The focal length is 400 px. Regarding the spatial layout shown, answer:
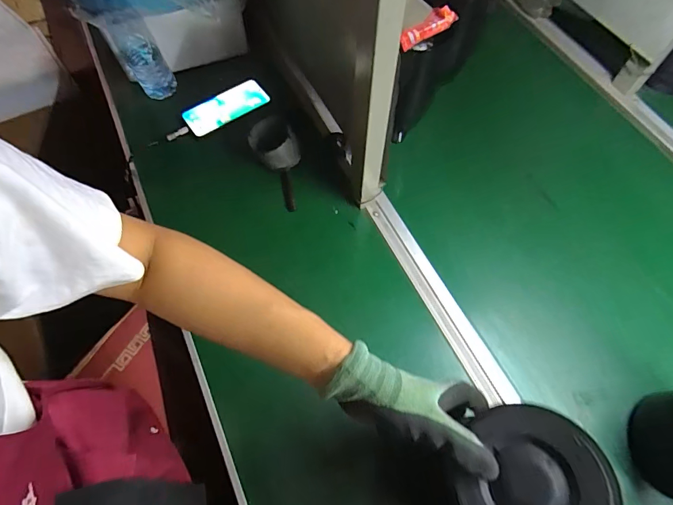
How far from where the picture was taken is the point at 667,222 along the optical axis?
0.720 metres

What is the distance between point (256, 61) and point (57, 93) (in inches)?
22.23

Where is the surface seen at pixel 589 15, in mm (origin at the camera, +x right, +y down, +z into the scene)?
(499, -467, 792)

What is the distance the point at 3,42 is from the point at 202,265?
3.806 ft

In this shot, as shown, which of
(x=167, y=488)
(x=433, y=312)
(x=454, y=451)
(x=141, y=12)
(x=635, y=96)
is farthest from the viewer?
(x=635, y=96)

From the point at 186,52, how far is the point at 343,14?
0.364 m

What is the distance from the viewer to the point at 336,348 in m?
0.338

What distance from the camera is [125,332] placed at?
2.076 ft

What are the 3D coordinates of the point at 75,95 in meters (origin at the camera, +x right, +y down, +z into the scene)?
(-0.651, -0.392, 1.003)

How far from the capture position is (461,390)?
1.282ft

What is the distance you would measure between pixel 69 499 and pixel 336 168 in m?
0.563

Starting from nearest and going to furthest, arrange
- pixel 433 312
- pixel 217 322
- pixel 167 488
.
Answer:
pixel 217 322 → pixel 167 488 → pixel 433 312

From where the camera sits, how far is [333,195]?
2.243ft

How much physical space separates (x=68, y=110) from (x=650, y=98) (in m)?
1.298

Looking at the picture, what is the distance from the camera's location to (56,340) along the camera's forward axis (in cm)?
61.5

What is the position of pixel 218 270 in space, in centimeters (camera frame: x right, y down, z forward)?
(-10.2, 1.5, 34.7)

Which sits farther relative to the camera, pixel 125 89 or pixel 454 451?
pixel 125 89

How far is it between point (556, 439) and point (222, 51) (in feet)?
2.820

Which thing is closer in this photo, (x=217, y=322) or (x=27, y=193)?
(x=27, y=193)

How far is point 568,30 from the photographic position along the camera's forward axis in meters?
0.846

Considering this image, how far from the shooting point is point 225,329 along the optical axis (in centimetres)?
34.5

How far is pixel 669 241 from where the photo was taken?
0.713m

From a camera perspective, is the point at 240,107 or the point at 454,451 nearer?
the point at 454,451
